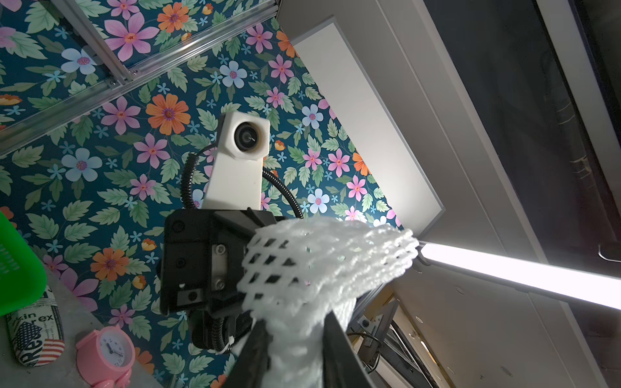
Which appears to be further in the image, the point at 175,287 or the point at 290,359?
the point at 175,287

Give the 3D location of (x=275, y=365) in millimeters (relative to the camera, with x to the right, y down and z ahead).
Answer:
(-8, 54, 74)

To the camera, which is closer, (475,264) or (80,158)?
(80,158)

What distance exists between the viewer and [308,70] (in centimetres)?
80.5

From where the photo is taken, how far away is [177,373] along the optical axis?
0.672m

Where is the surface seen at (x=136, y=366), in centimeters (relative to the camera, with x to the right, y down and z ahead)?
(-43.5, 42.5, 57.3)

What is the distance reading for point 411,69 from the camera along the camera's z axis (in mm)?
1571

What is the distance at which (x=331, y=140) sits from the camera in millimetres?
826

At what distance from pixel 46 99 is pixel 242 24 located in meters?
0.547

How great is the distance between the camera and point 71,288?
0.582 meters

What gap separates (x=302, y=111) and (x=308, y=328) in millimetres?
786

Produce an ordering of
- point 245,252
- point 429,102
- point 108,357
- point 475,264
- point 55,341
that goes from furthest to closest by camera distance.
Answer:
1. point 429,102
2. point 475,264
3. point 108,357
4. point 55,341
5. point 245,252

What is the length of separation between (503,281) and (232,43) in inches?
40.78

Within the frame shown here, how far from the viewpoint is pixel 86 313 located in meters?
0.533

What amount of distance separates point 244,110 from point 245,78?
0.102 m

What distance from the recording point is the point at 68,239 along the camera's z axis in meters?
0.577

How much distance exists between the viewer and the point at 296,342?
75 mm
